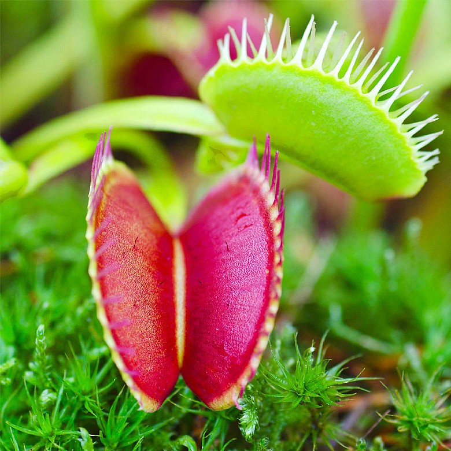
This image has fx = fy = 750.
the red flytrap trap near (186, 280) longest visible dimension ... 1.0 in
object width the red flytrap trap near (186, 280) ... 0.7 in
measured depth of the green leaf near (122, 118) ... 3.4 in
